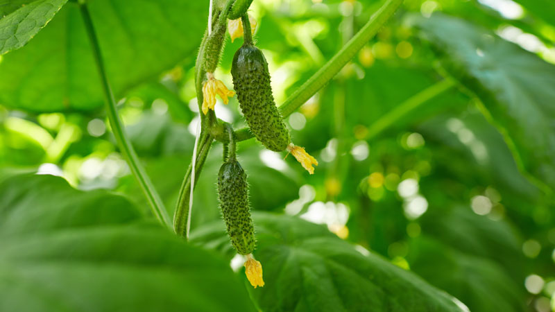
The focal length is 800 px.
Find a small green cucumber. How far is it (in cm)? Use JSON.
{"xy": [259, 98], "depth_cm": 44.6}
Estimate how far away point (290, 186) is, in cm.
73.6
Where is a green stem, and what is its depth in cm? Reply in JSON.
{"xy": [120, 126], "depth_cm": 53.4}
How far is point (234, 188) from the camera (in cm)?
45.2
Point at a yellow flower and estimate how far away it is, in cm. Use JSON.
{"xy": [212, 91], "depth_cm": 43.5}
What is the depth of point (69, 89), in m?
0.73
